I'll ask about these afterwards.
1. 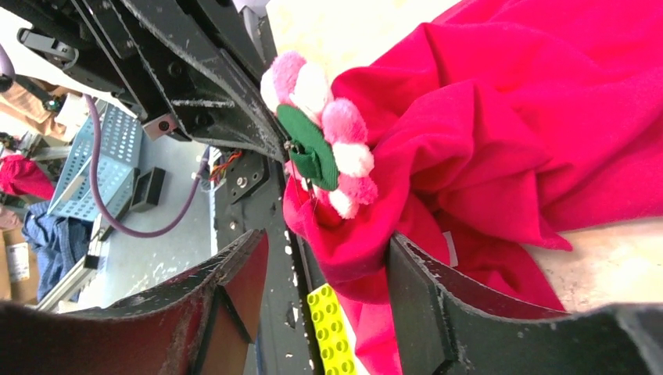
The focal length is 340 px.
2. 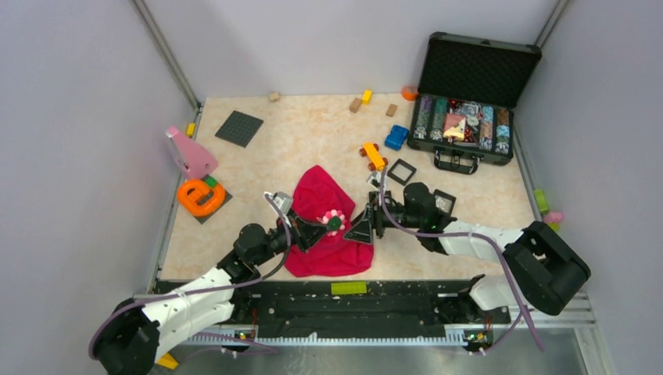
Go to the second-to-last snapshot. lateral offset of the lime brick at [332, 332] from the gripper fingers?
right: 0.005 metres

